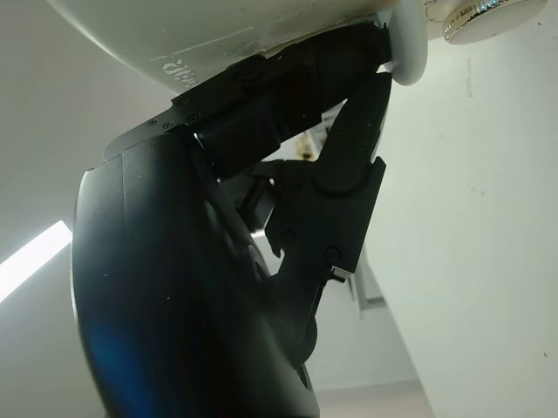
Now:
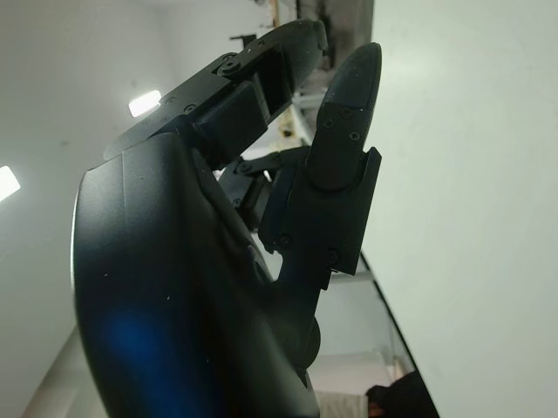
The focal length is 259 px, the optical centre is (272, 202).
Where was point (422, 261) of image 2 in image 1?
[385, 339]
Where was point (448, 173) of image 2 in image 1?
[370, 261]
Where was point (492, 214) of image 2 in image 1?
[404, 314]
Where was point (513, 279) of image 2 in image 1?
[438, 388]
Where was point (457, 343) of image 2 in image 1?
out of view
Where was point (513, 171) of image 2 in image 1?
[401, 279]
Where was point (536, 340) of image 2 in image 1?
out of view
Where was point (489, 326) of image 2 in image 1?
out of view
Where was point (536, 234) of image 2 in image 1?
[434, 350]
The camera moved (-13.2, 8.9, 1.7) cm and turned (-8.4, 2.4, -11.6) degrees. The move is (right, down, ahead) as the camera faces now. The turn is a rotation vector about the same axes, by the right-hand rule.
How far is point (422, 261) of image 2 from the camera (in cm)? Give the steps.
Match in image 1: (385, 339)
Lens distortion: small
Corrected for the turn = (385, 339) rotated by (8.4, -2.4, 11.6) degrees = (342, 309)
Shift in x = 342 − 422 = -80 px
Pixels from centre = 342 − 272 = 70 px
Depth = (focal length × move right − pixels from centre × move ahead) ÷ shift = (259 × (-13.2) − 70 × 1.7) ÷ (-80) = (-3418.8 − 119) ÷ (-80) = -3537.8 ÷ (-80) = 44.2 cm
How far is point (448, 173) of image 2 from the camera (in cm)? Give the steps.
Match in image 1: (370, 261)
Lens distortion: small
Corrected for the turn = (370, 261) rotated by (8.4, -2.4, 11.6) degrees = (346, 238)
Shift in x = 346 − 448 = -102 px
Pixels from centre = 346 − 272 = 74 px
Depth = (focal length × move right − pixels from centre × move ahead) ÷ shift = (259 × (-13.2) − 74 × 1.7) ÷ (-102) = (-3418.8 − 125.8) ÷ (-102) = -3544.6 ÷ (-102) = 34.8 cm
